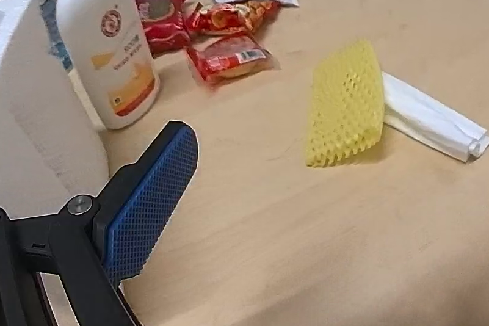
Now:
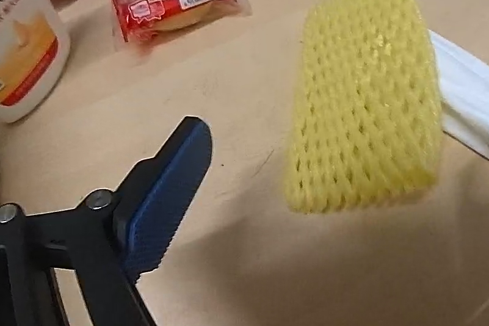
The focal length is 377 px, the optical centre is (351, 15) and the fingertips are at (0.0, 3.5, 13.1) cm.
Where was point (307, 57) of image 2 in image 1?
[315, 91]
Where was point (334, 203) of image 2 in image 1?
[329, 161]
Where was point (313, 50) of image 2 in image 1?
[318, 86]
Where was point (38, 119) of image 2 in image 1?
[137, 128]
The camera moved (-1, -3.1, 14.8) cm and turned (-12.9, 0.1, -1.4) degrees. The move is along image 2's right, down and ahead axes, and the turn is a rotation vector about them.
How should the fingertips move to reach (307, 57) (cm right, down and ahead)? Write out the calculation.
Match in image 1: (315, 91)
Lens distortion: small
Without the rotation = (315, 91) rotated by (12.9, -0.1, 1.4) degrees = (314, 4)
Disparity in y = 4 − 57 = -53 px
Pixels from centre = 4 − 15 = -11 px
Depth = (focal length × move down − pixels from centre × move ahead) ÷ disparity = (377 × (-3.1) − (-11) × 14.8) ÷ (-53) = (-1168.7 − (-162.8)) ÷ (-53) = -1005.9 ÷ (-53) = 19.0 cm
Right of the camera = (x − centre x) × depth ÷ focal length = (307 − 351) × 19.0 ÷ 377 = -2.2 cm
Down from the camera = (y − centre y) × depth ÷ focal length = (57 − 15) × 19.0 ÷ 377 = 2.1 cm
From the fingertips = (right, down, depth) − fingertips = (-2.2, 2.1, 19.0) − (0.0, 3.5, 13.1) = (-2.2, -1.4, 5.9) cm
Between the fingers? no
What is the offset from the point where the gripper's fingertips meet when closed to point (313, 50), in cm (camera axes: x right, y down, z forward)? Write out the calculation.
Match in image 1: (318, 86)
Lens distortion: small
Without the rotation = (318, 86) rotated by (12.9, -0.1, 1.4) degrees = (317, -1)
Disparity in y = -1 − 50 = -51 px
Pixels from centre = -1 − 15 = -16 px
Depth = (focal length × move down − pixels from centre × move ahead) ÷ disparity = (377 × (-3.1) − (-16) × 14.8) ÷ (-51) = (-1168.7 − (-236.8)) ÷ (-51) = -931.9 ÷ (-51) = 18.3 cm
Right of the camera = (x − centre x) × depth ÷ focal length = (313 − 351) × 18.3 ÷ 377 = -1.8 cm
Down from the camera = (y − centre y) × depth ÷ focal length = (50 − 15) × 18.3 ÷ 377 = 1.7 cm
From the fingertips = (right, down, depth) − fingertips = (-1.8, 1.7, 18.3) − (0.0, 3.5, 13.1) = (-1.8, -1.8, 5.2) cm
Between the fingers? no
